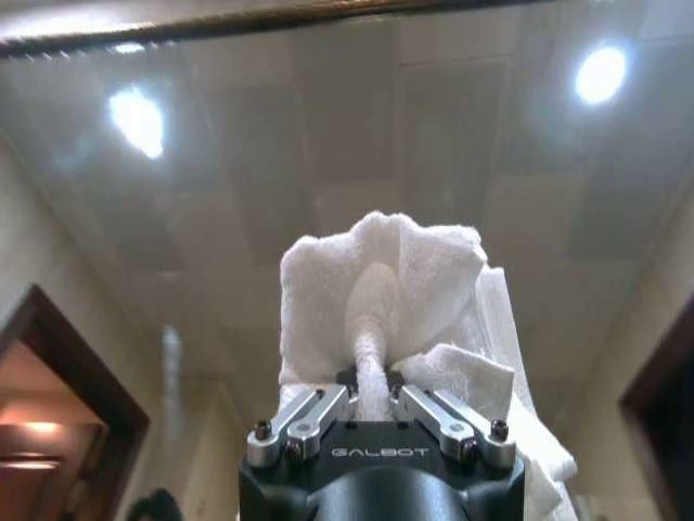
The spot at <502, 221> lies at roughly 114 cm from the camera.
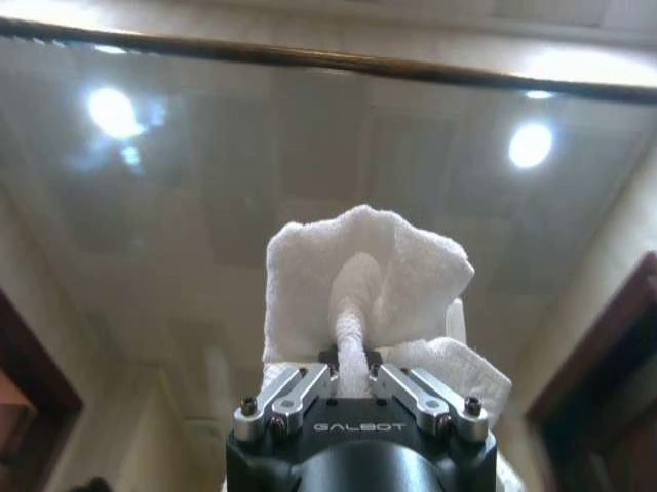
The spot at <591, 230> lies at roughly 117 cm from the camera.
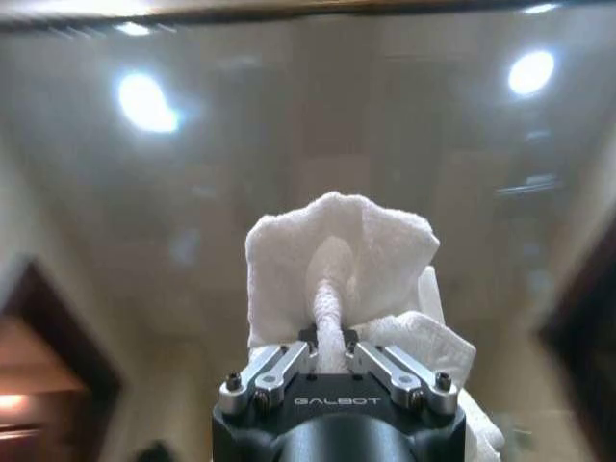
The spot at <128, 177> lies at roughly 116 cm from the camera.
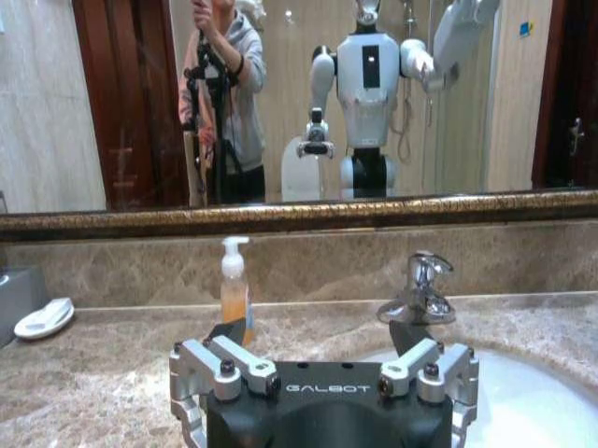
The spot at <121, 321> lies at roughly 50 cm from the camera.
